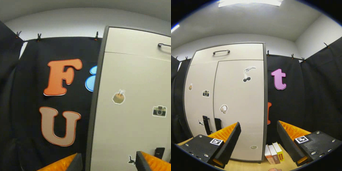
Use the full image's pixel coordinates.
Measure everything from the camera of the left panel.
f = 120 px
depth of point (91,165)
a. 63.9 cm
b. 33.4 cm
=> b
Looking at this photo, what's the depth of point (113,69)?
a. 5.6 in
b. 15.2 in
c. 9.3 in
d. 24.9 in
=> b
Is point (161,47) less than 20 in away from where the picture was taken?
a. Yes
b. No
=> a
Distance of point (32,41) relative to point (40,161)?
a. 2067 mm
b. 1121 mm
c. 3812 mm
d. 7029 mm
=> b
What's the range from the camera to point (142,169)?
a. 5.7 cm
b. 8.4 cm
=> b
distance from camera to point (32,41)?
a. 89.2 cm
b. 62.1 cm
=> a
